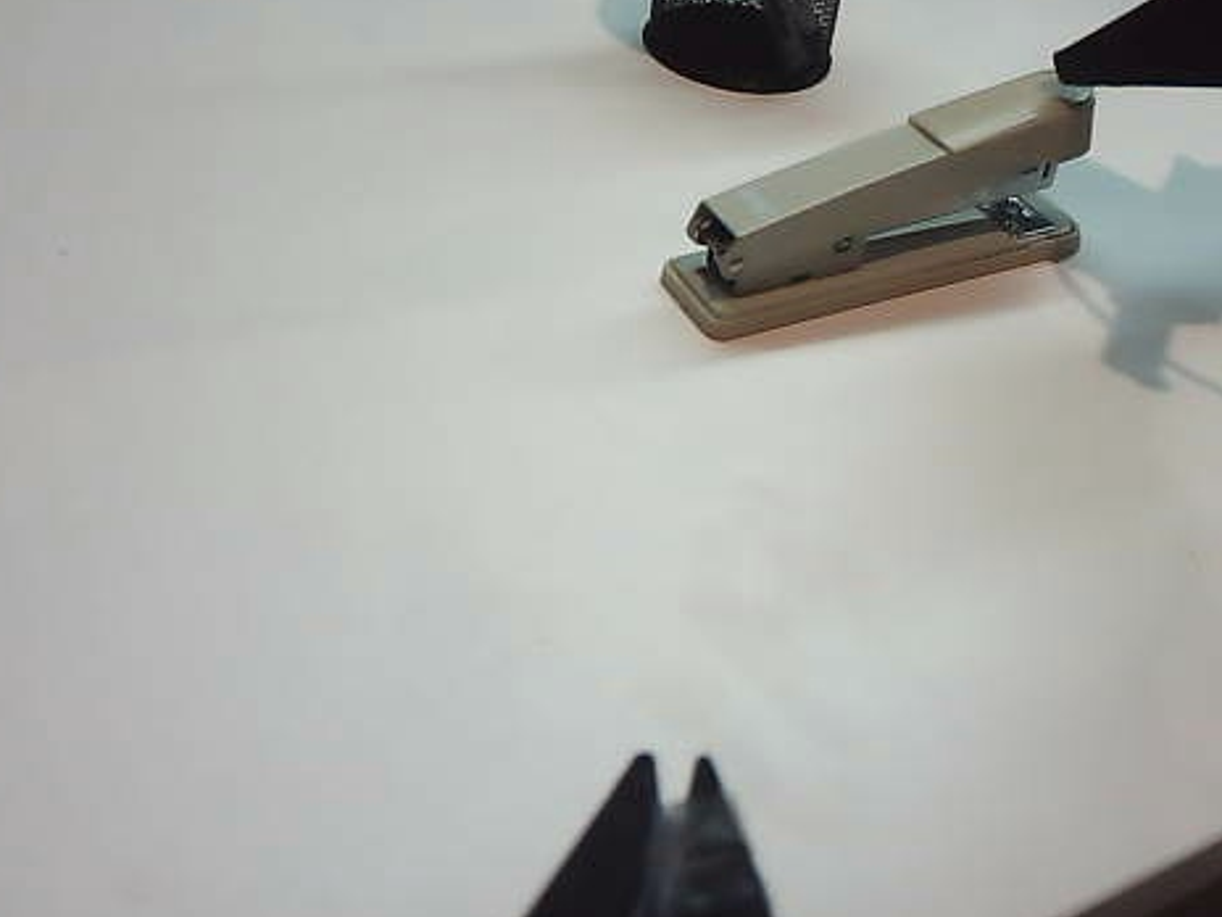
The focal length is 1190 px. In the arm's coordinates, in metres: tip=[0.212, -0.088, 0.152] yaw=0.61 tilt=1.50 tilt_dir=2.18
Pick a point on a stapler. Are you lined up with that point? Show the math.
Stapler: pixel (930, 201)
Where the gripper would land if it went straight down: below the image
Gap right in the image ~ 0.061 m
Gap up in the image ~ 0.283 m
Image right, in the arm's axes = (cos(yaw), sin(yaw)) = (cos(0.61), sin(0.61)) = (0.820, 0.573)
Image up, in the arm's axes = (-sin(yaw), cos(yaw)) = (-0.573, 0.820)
Move = gap right * image right + gap up * image up = 0.061 * (0.820, 0.573) + 0.283 * (-0.573, 0.820) = (-0.112, 0.267) m
Target = tip + move = (0.212, -0.088) + (-0.112, 0.267) = (0.100, 0.179) m
Distance to move = sqrt((-0.112)**2 + 0.267**2) = 0.290 m
Lined up (within 0.02 m)? 0.290 >= 0.02, so no
